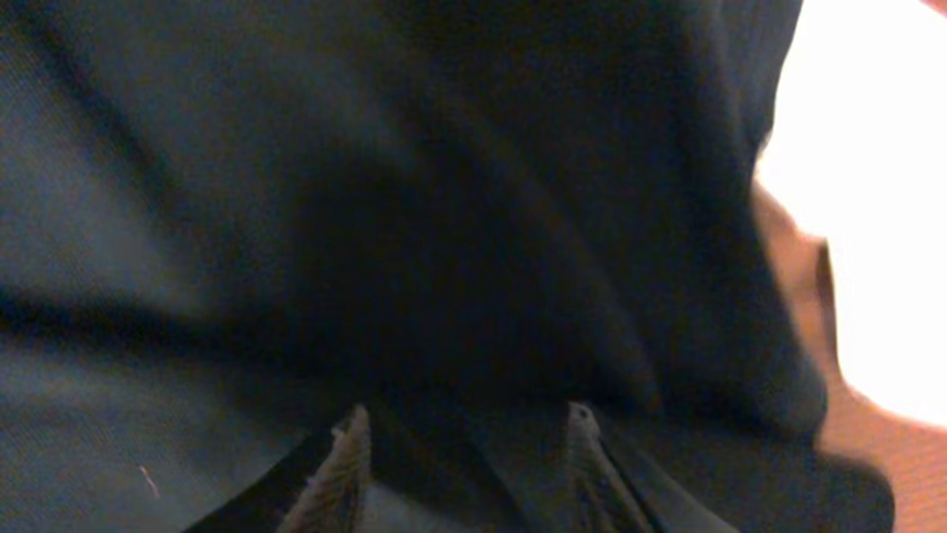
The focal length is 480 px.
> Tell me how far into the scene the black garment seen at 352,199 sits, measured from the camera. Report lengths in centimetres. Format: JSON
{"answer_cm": 13}
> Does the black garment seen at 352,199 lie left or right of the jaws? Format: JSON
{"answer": "left"}
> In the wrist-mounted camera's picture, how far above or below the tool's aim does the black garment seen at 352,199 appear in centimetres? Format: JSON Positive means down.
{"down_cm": -3}
